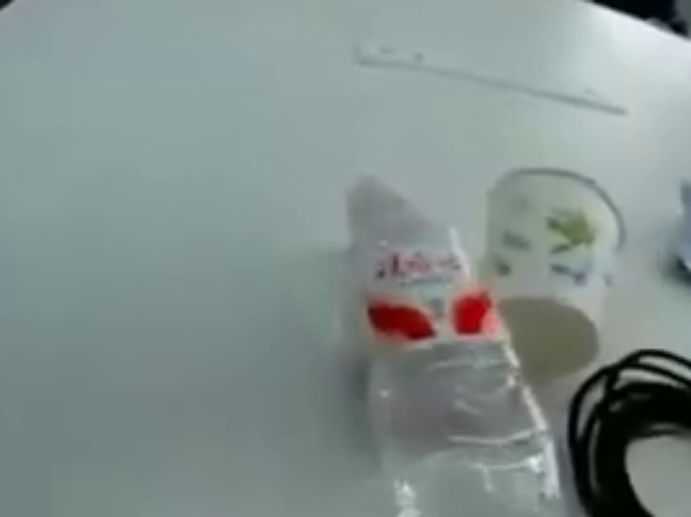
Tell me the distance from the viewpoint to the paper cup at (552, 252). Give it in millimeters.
218 millimeters

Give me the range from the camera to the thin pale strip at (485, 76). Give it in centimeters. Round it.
51 centimeters

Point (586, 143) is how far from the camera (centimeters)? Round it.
44 centimeters

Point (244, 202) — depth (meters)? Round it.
0.31 meters

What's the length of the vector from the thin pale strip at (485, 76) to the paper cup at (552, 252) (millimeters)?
341 millimeters

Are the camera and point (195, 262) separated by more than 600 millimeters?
no

